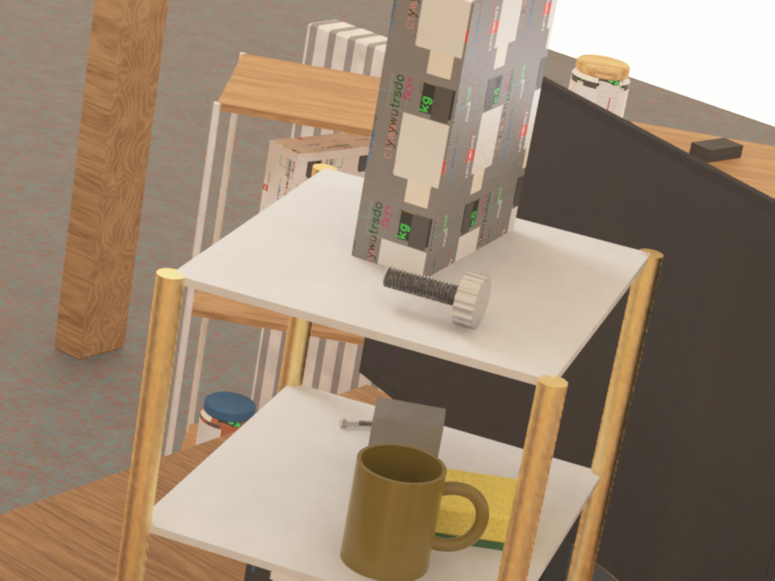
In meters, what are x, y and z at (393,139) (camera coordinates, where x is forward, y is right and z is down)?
(1.550, 0.004, -0.109)

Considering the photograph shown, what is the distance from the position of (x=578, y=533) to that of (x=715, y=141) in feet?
4.06

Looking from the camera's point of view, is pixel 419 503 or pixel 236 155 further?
pixel 236 155

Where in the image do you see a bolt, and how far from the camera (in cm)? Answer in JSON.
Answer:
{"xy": [353, 423], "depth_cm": 177.4}

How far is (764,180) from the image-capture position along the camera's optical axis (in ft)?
9.37

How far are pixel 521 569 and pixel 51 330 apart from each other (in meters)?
2.85

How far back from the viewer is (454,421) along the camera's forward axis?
2.07 meters

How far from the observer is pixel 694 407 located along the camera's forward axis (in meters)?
1.78

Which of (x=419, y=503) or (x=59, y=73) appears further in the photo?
(x=59, y=73)

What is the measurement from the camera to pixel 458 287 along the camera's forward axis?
58.06 inches

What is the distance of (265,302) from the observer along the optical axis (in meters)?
1.48

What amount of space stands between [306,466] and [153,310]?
251mm

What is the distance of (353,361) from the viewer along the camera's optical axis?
3.79 meters

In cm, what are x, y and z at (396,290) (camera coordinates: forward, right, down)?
(150.7, 0.6, 0.0)

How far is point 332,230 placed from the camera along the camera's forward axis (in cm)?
163.6

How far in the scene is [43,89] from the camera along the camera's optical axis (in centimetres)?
569.5

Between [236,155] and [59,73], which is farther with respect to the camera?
[59,73]

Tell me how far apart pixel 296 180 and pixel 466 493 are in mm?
1364
